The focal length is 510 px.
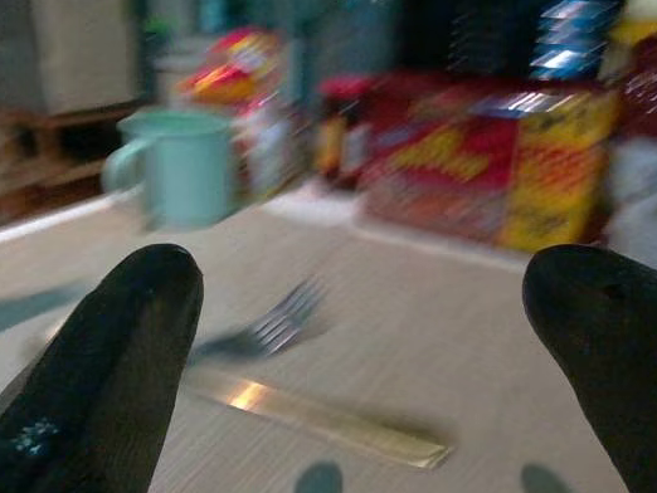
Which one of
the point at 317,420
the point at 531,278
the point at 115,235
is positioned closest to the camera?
the point at 531,278

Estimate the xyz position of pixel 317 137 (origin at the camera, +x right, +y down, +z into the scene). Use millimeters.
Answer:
(-11, -104, 482)

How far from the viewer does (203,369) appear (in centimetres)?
24.0

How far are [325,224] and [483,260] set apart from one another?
12.9cm

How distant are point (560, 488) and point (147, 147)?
1.061ft

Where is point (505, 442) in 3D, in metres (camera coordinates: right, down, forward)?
(0.072, 0.080, 0.209)

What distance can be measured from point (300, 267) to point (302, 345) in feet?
0.294

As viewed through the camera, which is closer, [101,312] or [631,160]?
[101,312]

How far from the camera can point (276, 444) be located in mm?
202

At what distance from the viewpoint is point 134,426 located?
0.226 feet

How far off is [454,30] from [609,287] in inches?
20.14

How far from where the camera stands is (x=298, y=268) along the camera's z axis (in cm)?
34.4

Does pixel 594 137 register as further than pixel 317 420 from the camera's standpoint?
Yes

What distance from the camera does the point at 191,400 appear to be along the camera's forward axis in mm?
222

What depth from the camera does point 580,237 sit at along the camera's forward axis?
1.166ft

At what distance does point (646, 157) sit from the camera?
12.13 inches

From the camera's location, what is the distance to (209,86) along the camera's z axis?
430mm

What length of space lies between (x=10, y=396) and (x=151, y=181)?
1.105 ft

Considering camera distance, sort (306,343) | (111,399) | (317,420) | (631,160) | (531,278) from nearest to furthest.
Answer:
(111,399) → (531,278) → (317,420) → (306,343) → (631,160)

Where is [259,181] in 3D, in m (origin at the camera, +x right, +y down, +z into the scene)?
(-0.061, -0.058, 0.449)

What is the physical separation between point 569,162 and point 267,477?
0.278m

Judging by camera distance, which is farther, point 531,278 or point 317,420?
point 317,420

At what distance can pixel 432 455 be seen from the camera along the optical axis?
0.201 metres
